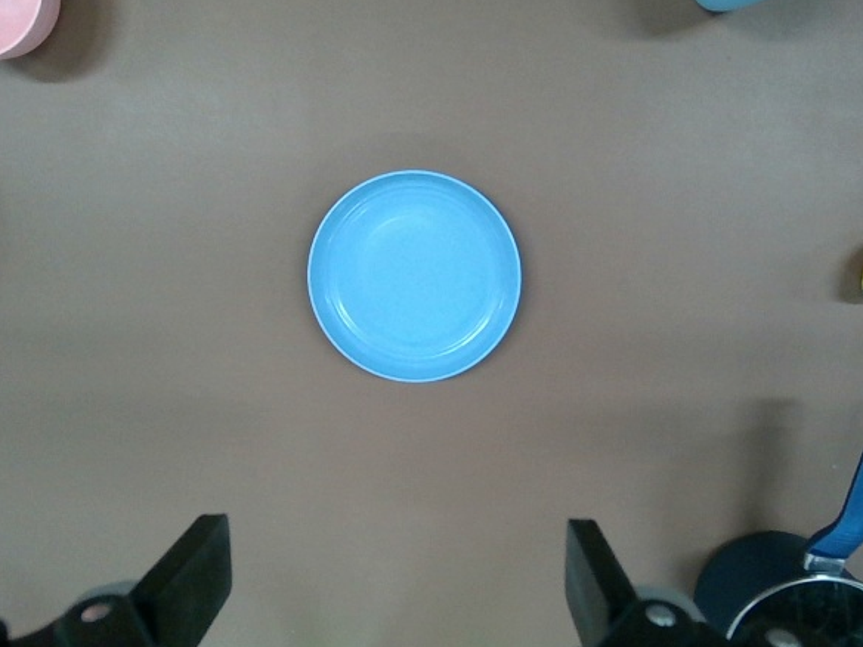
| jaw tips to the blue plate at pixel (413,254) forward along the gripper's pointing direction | 39 cm |
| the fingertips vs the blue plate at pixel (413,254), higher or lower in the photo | Lower |
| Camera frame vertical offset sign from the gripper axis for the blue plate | Up |
